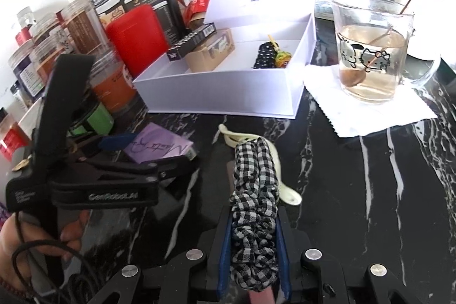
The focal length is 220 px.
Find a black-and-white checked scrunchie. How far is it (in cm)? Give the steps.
Position in the image: (253, 200)
Opposite edges: (232, 214), (276, 214)
Apparent size = 276 - 232 = 44 px
Physical size: about 2.3 cm
Distance from the camera = focal length * physical size / apparent size = 220 * 2.3 / 44 = 11.5 cm
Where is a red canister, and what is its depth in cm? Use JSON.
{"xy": [136, 34], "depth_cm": 29.3}
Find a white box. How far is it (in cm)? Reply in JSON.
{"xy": [251, 2], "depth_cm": 34.1}
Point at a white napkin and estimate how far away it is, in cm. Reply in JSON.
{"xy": [350, 116], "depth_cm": 20.5}
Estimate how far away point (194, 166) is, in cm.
21.1
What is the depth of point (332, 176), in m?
0.17
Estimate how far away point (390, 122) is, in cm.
18.9
